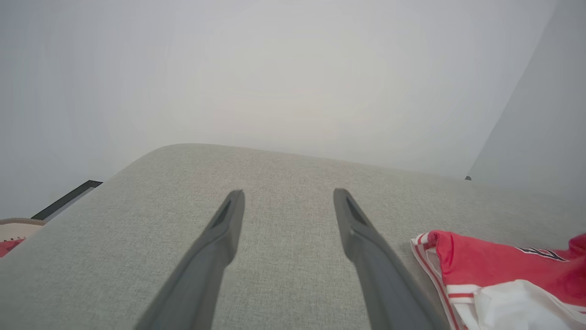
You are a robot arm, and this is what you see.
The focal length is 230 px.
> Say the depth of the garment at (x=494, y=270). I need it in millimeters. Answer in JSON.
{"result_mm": 202}
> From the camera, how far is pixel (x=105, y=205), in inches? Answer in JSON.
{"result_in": 12}
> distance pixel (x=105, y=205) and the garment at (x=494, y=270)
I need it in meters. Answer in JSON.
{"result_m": 0.45}
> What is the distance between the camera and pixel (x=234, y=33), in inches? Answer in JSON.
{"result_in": 23}
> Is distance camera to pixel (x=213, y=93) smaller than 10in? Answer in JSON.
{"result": false}
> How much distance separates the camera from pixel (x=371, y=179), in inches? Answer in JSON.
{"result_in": 16}
